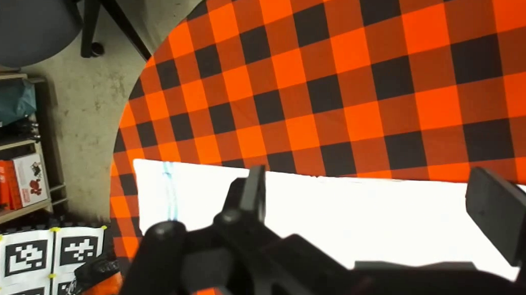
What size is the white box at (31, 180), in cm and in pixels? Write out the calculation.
True size ≈ 25.3 cm
Endpoints: (26, 155), (36, 202)
Apparent size = √((36 - 26)² + (202 - 155)²) = 48 px
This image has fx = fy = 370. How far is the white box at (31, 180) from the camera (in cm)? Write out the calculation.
Distance from the camera = focal length × true size / apparent size = 370 × 25.3 / 48 = 195.0 cm
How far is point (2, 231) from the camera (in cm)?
175.6
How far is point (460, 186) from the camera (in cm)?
38.8
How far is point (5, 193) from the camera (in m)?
1.812
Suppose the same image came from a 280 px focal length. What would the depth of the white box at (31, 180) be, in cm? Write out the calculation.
Distance from the camera = focal length × true size / apparent size = 280 × 25.3 / 48 = 147.6 cm
